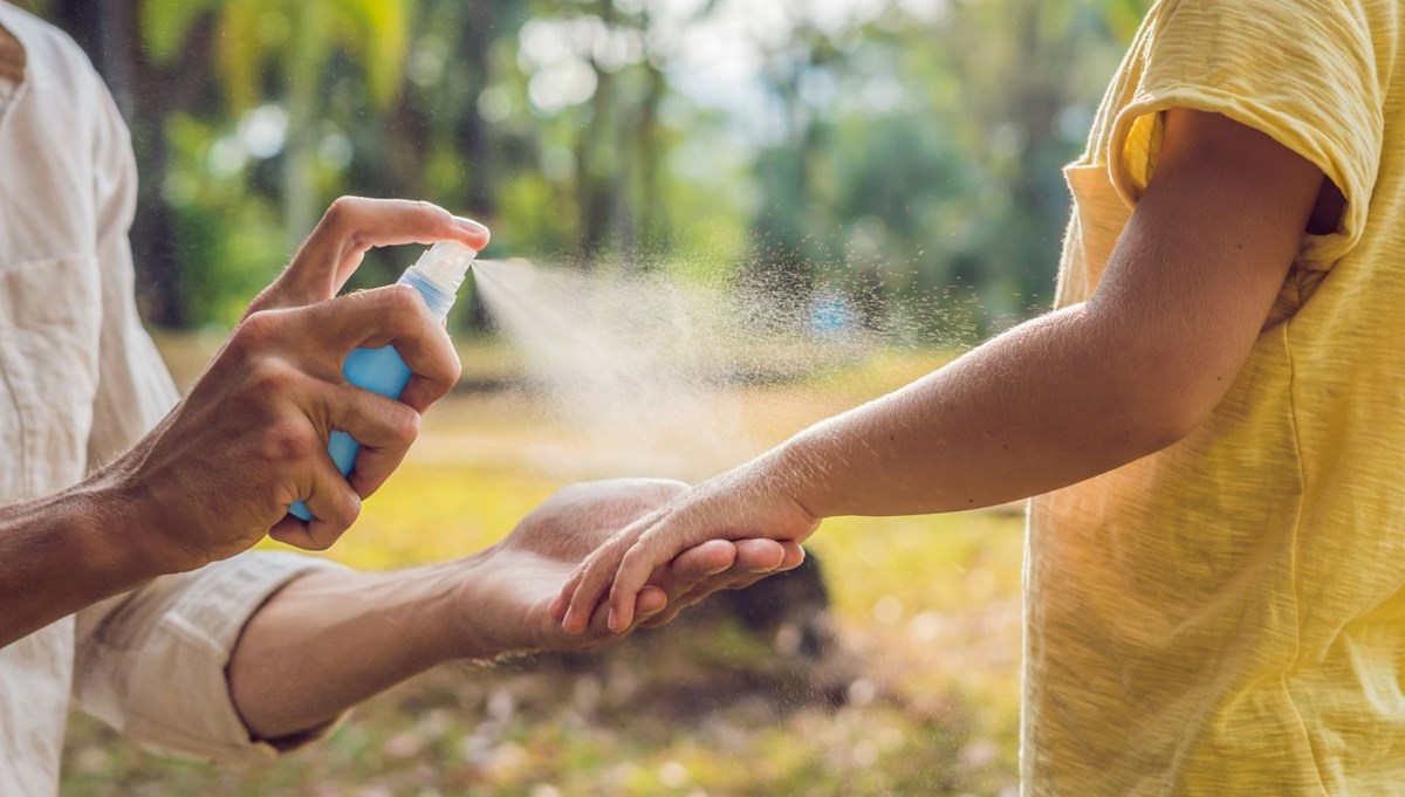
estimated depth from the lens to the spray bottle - 76.3 cm
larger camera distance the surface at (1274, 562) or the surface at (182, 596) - the surface at (182, 596)
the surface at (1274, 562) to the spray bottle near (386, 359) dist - 35.6 cm
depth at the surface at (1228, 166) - 70.2 cm
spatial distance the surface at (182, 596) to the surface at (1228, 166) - 56.7 cm
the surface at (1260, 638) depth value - 74.1 cm
